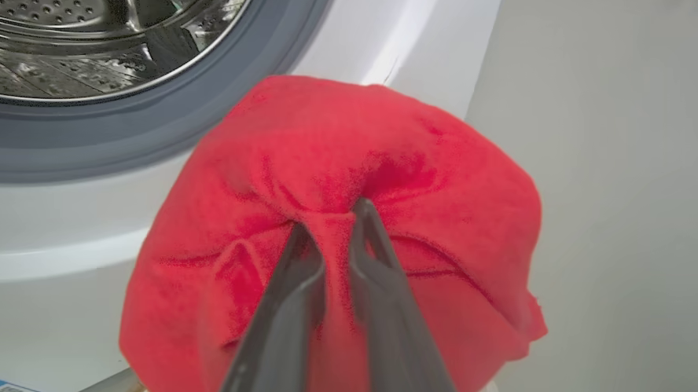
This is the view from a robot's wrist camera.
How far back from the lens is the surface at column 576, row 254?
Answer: In camera coordinates, the surface at column 576, row 254 has a depth of 57.6 cm.
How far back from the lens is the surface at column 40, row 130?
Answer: In camera coordinates, the surface at column 40, row 130 has a depth of 25.2 cm.
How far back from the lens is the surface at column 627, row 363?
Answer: In camera coordinates, the surface at column 627, row 363 has a depth of 47.6 cm.
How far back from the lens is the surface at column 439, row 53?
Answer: In camera coordinates, the surface at column 439, row 53 has a depth of 32.3 cm.
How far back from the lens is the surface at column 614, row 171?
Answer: In camera coordinates, the surface at column 614, row 171 has a depth of 65.8 cm.
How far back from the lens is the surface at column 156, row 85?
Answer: In camera coordinates, the surface at column 156, row 85 has a depth of 31.6 cm.
